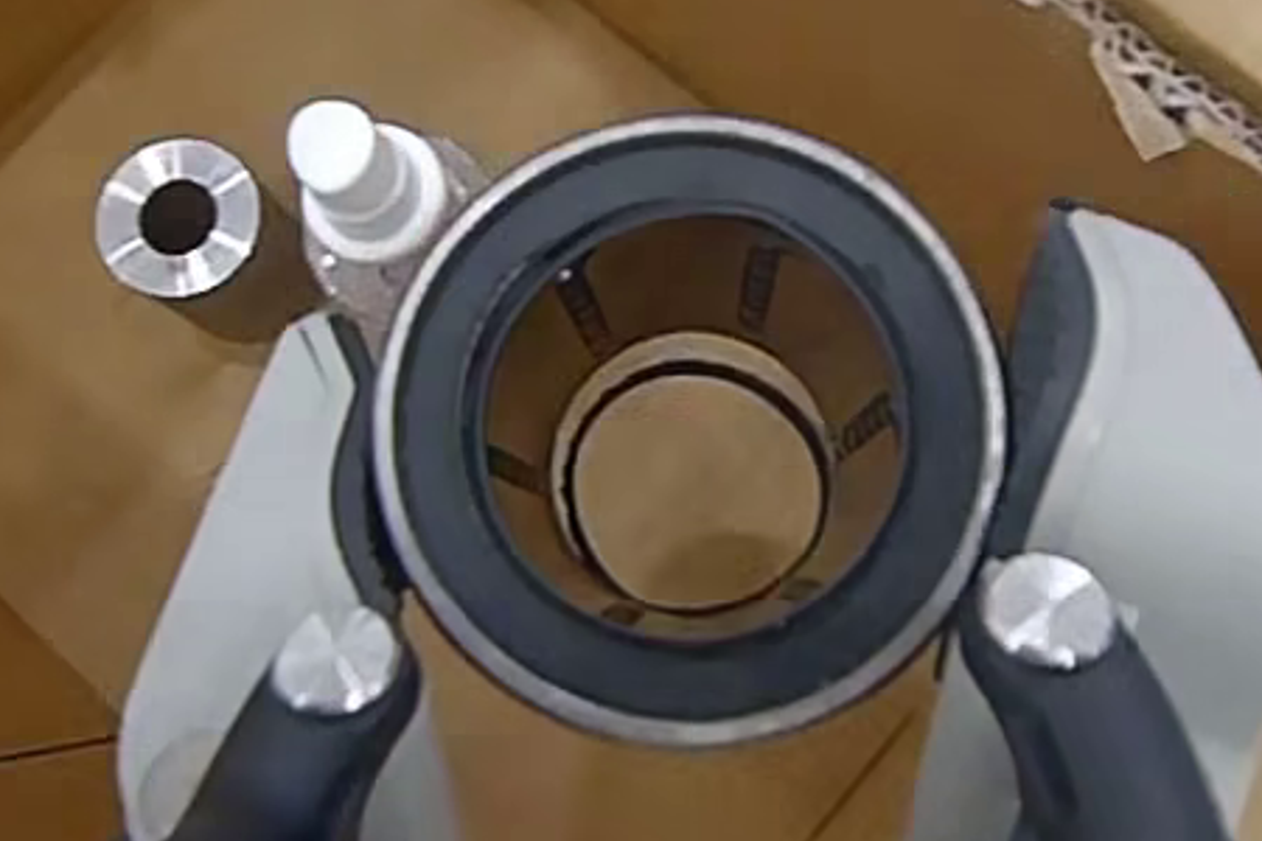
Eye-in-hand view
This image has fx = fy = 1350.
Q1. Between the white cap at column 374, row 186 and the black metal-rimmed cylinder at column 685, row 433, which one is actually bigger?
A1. the black metal-rimmed cylinder

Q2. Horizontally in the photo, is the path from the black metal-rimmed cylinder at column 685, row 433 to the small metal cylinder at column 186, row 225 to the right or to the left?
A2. left

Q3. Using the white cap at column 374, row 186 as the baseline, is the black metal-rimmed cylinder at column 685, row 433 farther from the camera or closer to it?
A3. farther

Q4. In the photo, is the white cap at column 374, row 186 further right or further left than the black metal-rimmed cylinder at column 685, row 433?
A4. left

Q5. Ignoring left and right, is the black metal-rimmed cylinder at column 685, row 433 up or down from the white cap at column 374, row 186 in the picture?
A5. down

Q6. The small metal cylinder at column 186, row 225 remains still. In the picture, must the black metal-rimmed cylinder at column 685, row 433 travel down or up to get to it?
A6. up

